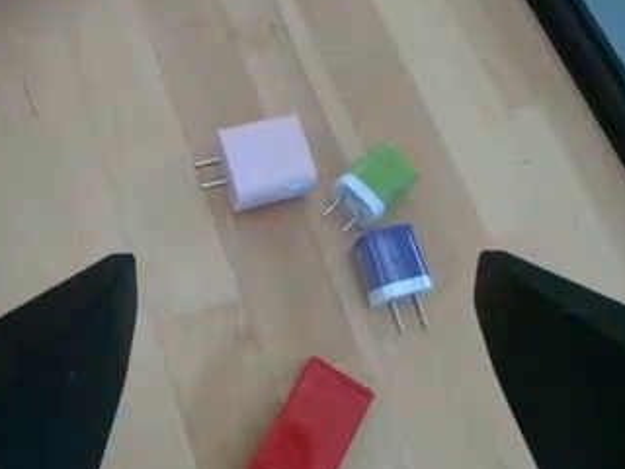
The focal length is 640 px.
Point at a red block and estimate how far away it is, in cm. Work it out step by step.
Position in the image: (293, 466)
Edges: (280, 418), (345, 454)
Apparent size = √((345 - 280)² + (454 - 418)²) = 74 px
Actual size ≈ 3.4 cm
Distance = focal length × actual size / apparent size = 640 × 3.4 / 74 = 29.4 cm
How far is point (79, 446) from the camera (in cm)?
8.1
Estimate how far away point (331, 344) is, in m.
0.323
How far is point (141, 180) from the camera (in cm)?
34.3
